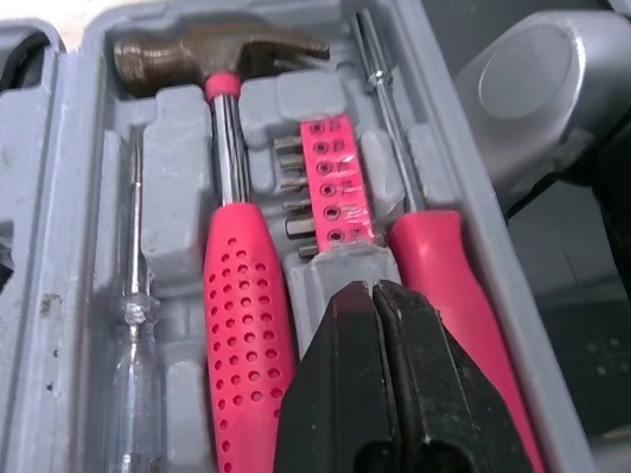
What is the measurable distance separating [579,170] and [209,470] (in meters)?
0.27

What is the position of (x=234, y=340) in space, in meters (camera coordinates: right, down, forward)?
(-0.020, 0.026, 0.115)

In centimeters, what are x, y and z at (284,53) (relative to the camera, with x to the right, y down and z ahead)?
(-1.1, -6.2, 16.1)

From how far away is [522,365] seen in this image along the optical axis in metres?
0.11

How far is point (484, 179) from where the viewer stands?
13.0cm

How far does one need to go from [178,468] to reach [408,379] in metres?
0.07

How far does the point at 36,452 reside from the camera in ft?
0.33

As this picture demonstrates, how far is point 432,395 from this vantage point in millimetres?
60

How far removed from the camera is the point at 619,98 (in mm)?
239

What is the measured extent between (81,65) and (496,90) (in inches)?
8.51

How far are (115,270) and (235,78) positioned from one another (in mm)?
74

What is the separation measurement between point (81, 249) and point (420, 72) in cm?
11.4

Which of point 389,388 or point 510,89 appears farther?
point 510,89

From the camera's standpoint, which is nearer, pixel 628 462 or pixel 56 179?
pixel 56 179

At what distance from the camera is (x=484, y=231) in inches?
4.82

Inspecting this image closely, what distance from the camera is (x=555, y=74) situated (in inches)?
9.49

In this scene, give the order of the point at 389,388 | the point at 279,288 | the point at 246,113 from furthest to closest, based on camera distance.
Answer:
1. the point at 246,113
2. the point at 279,288
3. the point at 389,388

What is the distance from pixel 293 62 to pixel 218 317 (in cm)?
9.3

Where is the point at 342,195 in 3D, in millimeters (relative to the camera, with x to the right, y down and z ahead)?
(8, -12, 133)

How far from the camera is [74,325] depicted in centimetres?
11.3

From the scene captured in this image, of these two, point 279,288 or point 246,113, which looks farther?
point 246,113

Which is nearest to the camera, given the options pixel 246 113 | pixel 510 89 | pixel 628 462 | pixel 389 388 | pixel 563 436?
pixel 389 388

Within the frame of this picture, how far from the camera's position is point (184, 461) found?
108 mm
